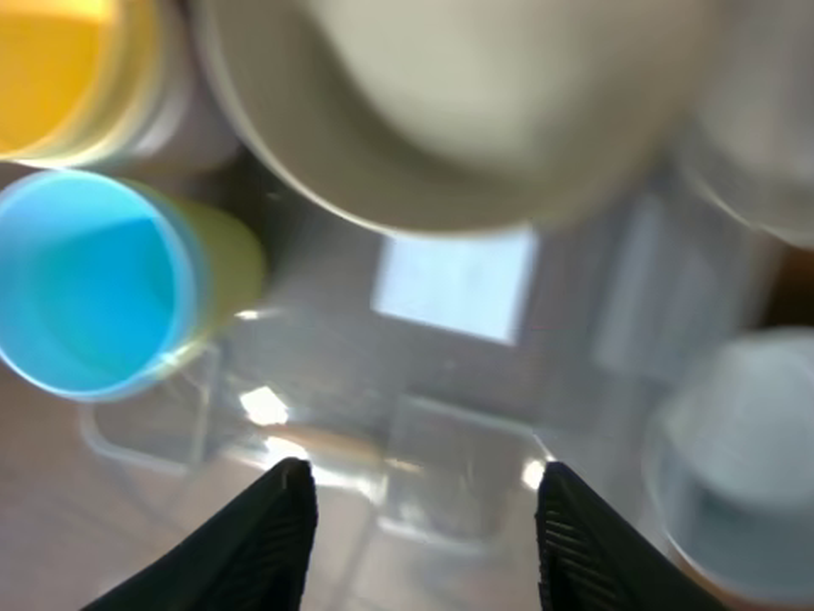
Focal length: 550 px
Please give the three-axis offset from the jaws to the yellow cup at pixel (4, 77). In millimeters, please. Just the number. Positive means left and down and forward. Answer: 136, -64, 119
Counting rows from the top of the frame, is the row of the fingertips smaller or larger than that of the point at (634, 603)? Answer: smaller
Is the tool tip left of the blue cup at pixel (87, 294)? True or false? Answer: false
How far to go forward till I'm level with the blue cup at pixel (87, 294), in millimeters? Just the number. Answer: 134
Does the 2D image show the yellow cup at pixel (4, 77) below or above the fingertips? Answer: above
